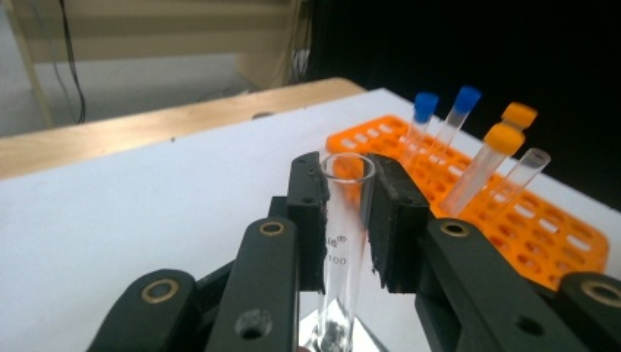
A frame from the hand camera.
Seen from the camera, the spot at 196,163 lies at a depth of 33.0 cm.
Of the spot at 394,59 and the spot at 154,78, the one sitting further away is the spot at 154,78.
The spot at 154,78 and the spot at 457,189 are 204.9 cm apart.
Of the two, the spot at 533,72 and the spot at 31,241, the one nearest the camera is the spot at 31,241.
Going straight from the spot at 31,241 to the spot at 196,163 covers 14.5 cm.
The scene depth at the spot at 457,189 is 24.5 cm.
